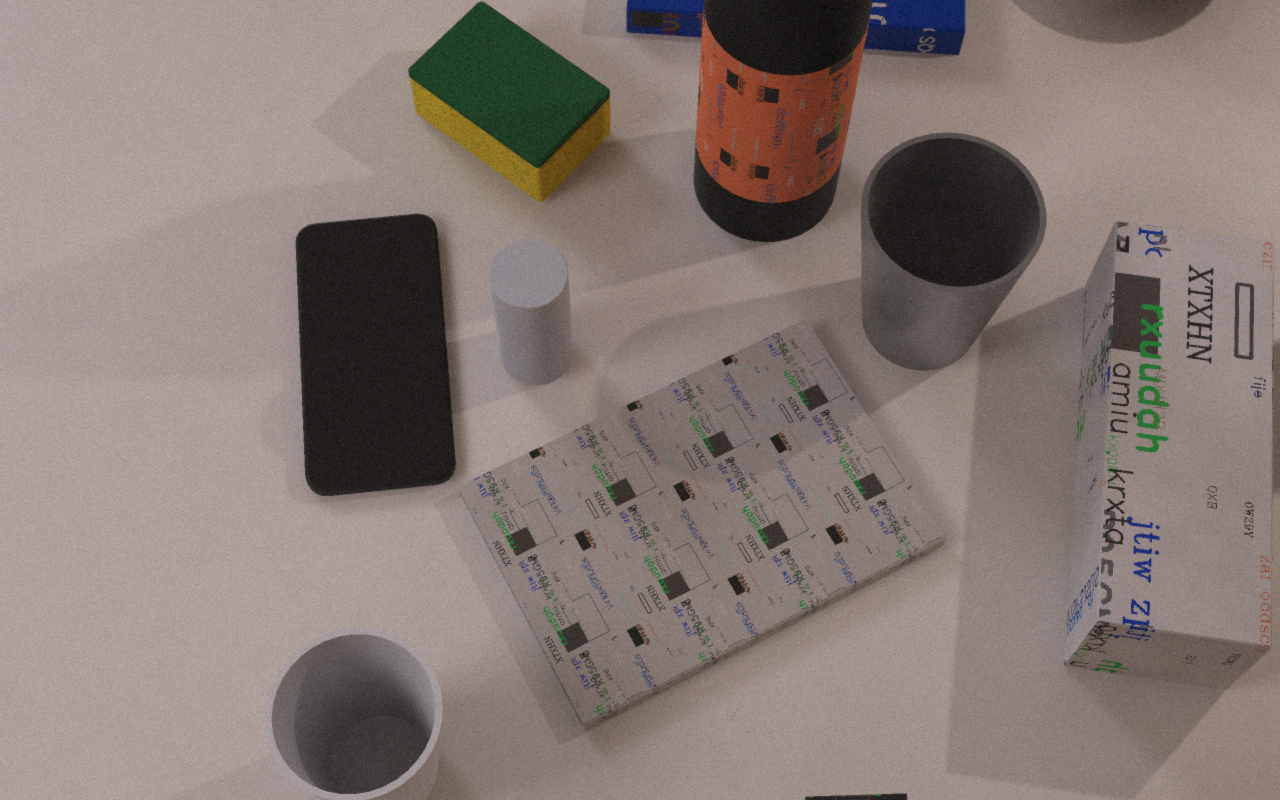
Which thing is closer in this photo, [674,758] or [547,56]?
[674,758]

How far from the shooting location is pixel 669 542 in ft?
2.86

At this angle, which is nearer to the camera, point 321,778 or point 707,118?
point 321,778

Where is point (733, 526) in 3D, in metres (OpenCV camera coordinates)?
(0.045, 0.061, 0.876)

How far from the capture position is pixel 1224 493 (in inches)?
32.36

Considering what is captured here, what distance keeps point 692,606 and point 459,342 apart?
0.607ft

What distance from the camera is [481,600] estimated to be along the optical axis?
2.853 ft

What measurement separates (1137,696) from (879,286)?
8.90 inches

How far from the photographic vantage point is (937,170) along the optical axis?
87.4 centimetres

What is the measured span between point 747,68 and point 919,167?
0.10m

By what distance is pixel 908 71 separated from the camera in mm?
998

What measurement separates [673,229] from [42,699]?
15.30 inches

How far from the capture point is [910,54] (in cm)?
100.3

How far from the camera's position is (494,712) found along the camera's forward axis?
2.779 ft

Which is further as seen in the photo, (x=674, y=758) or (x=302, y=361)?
(x=302, y=361)

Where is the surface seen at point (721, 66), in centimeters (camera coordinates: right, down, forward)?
(3.7, -15.3, 83.5)

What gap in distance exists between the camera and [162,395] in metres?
0.91
